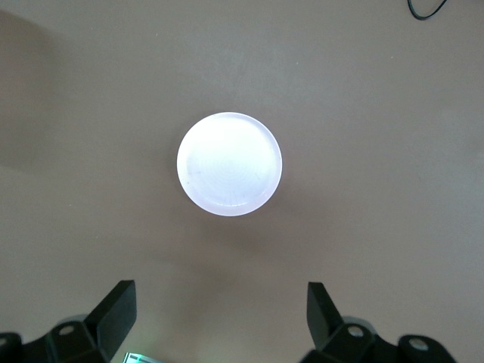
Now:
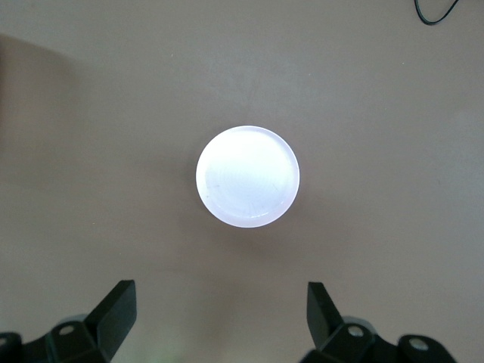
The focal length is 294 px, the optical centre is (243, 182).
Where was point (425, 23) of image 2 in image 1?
[416, 18]
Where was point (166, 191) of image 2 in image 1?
[146, 175]
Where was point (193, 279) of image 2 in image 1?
[171, 266]
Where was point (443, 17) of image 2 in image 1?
[434, 12]
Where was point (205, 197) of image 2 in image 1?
[185, 183]
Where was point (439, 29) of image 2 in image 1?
[429, 24]
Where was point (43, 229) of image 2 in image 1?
[17, 209]
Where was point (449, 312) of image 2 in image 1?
[422, 307]
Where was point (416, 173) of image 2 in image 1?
[398, 169]
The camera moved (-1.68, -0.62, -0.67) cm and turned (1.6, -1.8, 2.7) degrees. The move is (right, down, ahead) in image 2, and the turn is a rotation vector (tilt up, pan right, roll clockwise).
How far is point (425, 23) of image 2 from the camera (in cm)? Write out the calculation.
Same point in image 1: (416, 18)
Lens distortion: small
With the camera's turn undone = (416, 18) rotated by (-1.6, 1.8, -2.7) degrees = (418, 18)
Disparity in x = 418 - 425 = -7 px, too small to triangulate
Depth by eye: about 48.1 cm
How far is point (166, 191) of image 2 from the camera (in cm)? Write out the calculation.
Same point in image 1: (146, 175)
Lens distortion: small
With the camera's turn undone = (146, 175) rotated by (-1.6, 1.8, -2.7) degrees = (156, 188)
Disparity in x = 156 - 166 = -10 px
Pixels from centre = 156 - 243 = -87 px
Depth = (focal length * move right - pixels from centre * move ahead) / disparity = (294 * (-1.68) - (-87) * (-0.67)) / (-10) = (-493.92 - 58.29) / (-10) = -552.21 / (-10) = 55.2 cm
